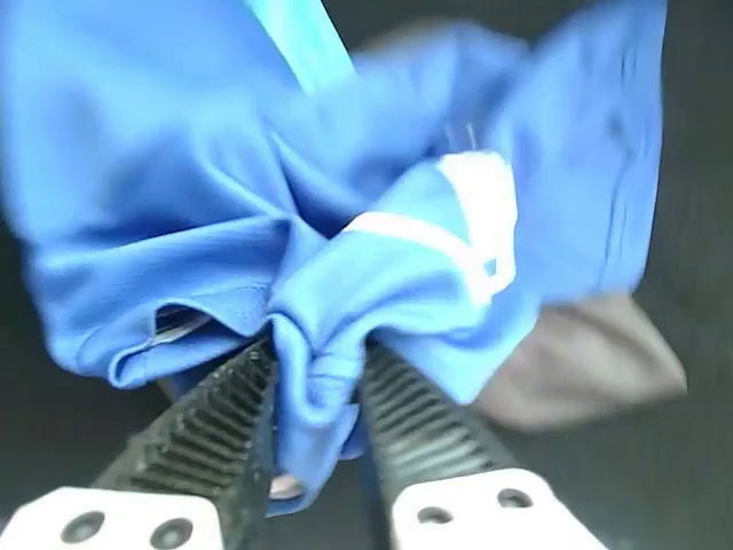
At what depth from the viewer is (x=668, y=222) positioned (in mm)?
241

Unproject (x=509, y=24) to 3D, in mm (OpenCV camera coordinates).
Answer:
(69, -108, 233)

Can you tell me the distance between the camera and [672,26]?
0.756 feet

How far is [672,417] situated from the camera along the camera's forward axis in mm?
249

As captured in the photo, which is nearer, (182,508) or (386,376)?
(182,508)

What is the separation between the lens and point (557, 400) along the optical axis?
9.85 inches

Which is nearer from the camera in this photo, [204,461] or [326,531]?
[204,461]

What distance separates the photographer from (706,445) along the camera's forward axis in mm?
249

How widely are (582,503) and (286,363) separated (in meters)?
0.214

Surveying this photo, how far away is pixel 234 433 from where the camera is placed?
94 millimetres

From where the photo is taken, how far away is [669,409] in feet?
0.814

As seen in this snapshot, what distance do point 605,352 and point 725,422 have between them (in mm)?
68

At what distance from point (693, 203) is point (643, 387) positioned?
0.290 feet

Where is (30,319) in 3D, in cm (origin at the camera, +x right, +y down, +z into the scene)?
(-16.5, 2.6, 26.7)

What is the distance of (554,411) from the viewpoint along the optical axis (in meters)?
0.251

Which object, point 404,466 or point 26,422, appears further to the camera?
point 26,422

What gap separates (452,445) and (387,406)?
16 millimetres

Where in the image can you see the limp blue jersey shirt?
(150,185)
